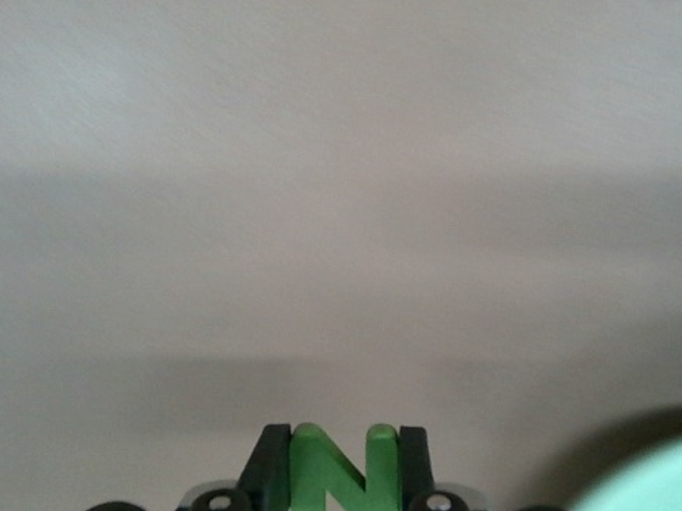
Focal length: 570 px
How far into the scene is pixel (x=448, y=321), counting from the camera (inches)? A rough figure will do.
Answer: I'd estimate 9 inches.
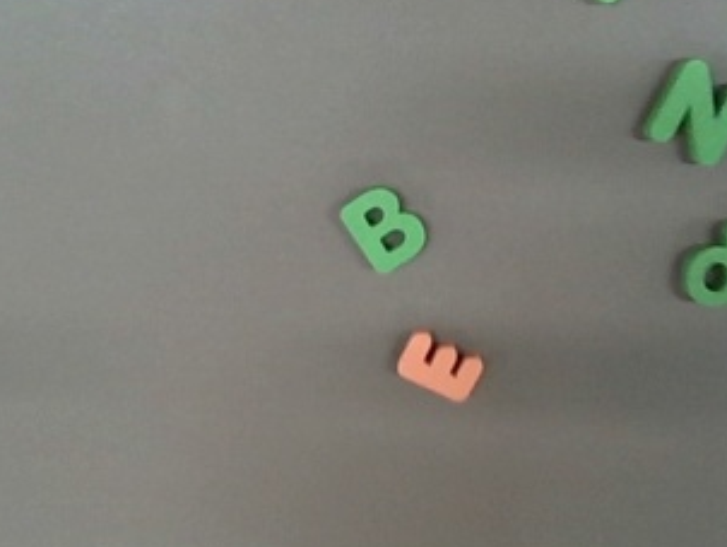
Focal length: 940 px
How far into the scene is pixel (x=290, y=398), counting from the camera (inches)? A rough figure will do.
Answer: I'd estimate 15 inches.
